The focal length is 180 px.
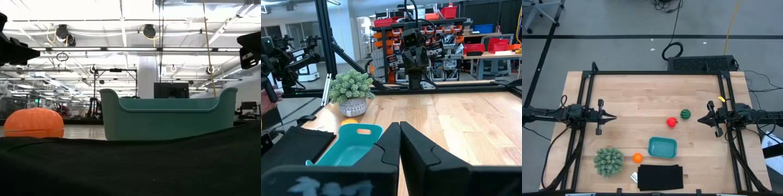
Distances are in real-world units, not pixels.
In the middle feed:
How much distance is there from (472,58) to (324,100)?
184.3cm

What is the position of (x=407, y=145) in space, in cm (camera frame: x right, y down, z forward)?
(0.7, 2.2, 8.1)

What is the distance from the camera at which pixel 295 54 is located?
794mm

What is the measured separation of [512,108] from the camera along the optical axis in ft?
1.801

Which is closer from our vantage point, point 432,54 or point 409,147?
point 409,147

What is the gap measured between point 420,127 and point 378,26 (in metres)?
2.157

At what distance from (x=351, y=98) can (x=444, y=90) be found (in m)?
0.385

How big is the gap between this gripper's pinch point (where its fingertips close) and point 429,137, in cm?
34.2

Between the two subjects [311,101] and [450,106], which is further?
[311,101]

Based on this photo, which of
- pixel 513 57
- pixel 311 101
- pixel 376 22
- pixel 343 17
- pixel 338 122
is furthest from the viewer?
pixel 343 17

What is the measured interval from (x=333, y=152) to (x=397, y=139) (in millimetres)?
314

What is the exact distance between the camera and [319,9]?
67.1cm

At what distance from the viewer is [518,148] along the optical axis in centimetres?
37.6

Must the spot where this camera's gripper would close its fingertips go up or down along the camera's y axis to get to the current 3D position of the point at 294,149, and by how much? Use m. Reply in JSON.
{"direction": "down", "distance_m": 0.095}

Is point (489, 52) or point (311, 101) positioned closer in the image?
point (489, 52)

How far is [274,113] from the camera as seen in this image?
2253mm

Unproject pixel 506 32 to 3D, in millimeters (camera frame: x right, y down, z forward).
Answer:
(2148, -1217, 3413)

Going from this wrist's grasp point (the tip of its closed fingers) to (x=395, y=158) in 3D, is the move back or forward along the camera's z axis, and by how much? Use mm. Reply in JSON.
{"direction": "back", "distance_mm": 48}

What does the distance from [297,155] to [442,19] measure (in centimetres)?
203.3

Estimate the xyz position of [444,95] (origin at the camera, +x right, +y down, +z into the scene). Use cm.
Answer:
(20.6, -1.2, 70.2)

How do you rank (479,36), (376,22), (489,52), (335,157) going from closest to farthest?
(335,157), (489,52), (376,22), (479,36)

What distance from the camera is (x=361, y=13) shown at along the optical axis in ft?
14.617

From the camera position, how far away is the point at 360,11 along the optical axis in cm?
443.9

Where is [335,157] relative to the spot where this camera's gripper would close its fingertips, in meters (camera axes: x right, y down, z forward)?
(-0.119, 0.103, 0.244)

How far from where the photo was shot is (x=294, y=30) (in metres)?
4.361

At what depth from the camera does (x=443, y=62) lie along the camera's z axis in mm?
2120

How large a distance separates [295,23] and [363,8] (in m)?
1.754
